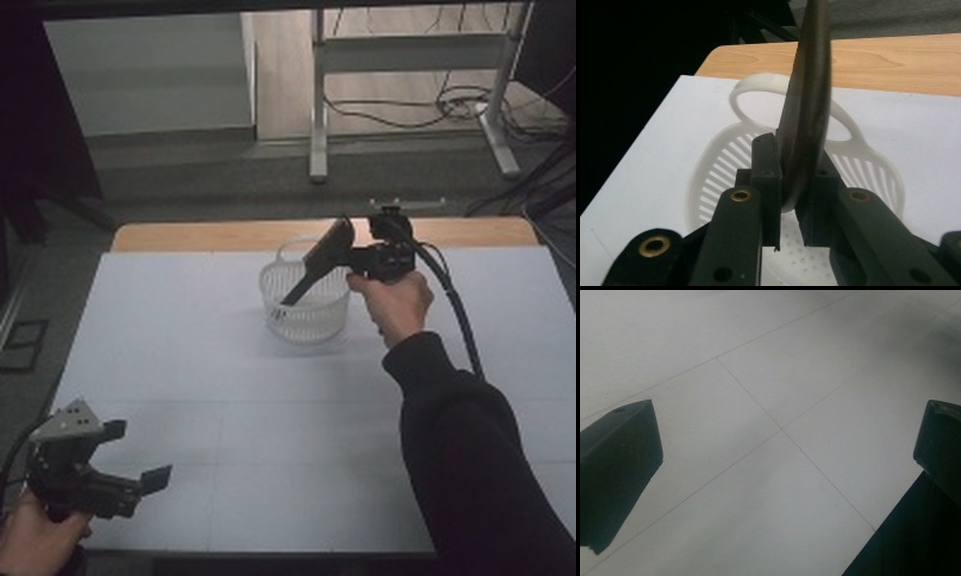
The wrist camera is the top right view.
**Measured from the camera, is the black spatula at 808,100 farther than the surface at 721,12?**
no

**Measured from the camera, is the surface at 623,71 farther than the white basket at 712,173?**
yes

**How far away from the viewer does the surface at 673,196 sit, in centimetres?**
About 33.0 centimetres from the camera.

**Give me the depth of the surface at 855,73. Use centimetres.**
Its depth is about 32.2 centimetres.

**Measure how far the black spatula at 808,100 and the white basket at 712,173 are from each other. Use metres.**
Looks like 0.153 metres.

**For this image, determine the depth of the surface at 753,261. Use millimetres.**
It's roughly 52 millimetres from the lens.

